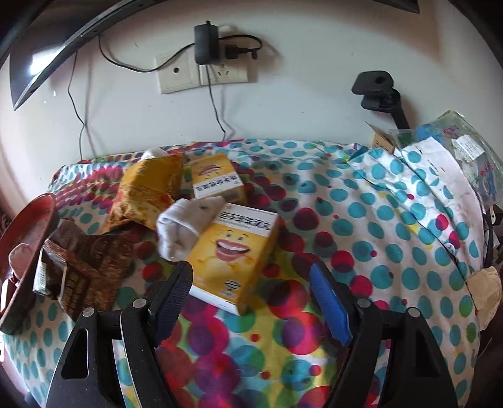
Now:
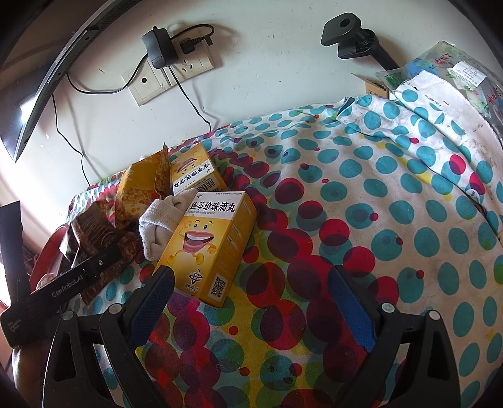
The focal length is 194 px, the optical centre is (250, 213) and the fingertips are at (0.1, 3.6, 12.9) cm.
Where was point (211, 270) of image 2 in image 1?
[248, 280]
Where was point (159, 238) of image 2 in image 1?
[182, 239]
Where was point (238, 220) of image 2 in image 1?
[270, 238]
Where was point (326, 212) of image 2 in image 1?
[337, 244]
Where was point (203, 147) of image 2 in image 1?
[226, 157]
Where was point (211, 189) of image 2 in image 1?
[235, 201]
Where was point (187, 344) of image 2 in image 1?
[203, 350]
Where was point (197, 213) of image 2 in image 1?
[228, 223]
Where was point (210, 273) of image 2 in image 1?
[246, 282]
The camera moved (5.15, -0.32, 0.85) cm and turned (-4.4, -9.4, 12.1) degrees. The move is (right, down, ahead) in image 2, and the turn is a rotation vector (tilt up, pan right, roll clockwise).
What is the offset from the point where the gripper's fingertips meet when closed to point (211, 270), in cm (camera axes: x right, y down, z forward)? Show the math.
Match in image 1: (248, 280)
Lens distortion: small
With the camera's turn undone = (248, 280) rotated by (4.4, 9.4, -12.1) degrees = (292, 260)
Disparity in x = 292 − 211 = 81 px
Pixels from centre = 292 − 250 = 42 px
Depth = (focal length × move right − pixels from centre × move ahead) ÷ disparity = (194 × 5.15 − 42 × 0.85) ÷ 81 = (999.1 − 35.7) ÷ 81 = 963.4 ÷ 81 = 11.9 cm
Right of the camera ≈ -2.5 cm
Down from the camera ≈ 3.7 cm
From the fingertips = (right, down, depth) − fingertips = (-2.5, 3.7, 11.9) − (0.1, 3.6, 12.9) = (-2.6, 0.1, -1.0) cm
If I closed now, would that point be between the fingertips? maybe
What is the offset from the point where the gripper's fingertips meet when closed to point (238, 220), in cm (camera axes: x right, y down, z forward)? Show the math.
Match in image 1: (270, 238)
Lens distortion: small
With the camera's turn undone = (270, 238) rotated by (4.4, 9.4, -12.1) degrees = (306, 215)
Disparity in x = 306 − 238 = 68 px
Pixels from centre = 306 − 250 = 56 px
Depth = (focal length × move right − pixels from centre × move ahead) ÷ disparity = (194 × 5.15 − 56 × 0.85) ÷ 68 = (999.1 − 47.6) ÷ 68 = 951.5 ÷ 68 = 14.0 cm
Right of the camera = (x − centre x) × depth ÷ focal length = (238 − 250) × 14.0 ÷ 194 = -0.9 cm
Down from the camera = (y − centre y) × depth ÷ focal length = (220 − 213) × 14.0 ÷ 194 = 0.5 cm
From the fingertips = (right, down, depth) − fingertips = (-0.9, 0.5, 14.0) − (0.1, 3.6, 12.9) = (-1.0, -3.1, 1.1) cm
If I closed now, would that point be between the fingertips? no
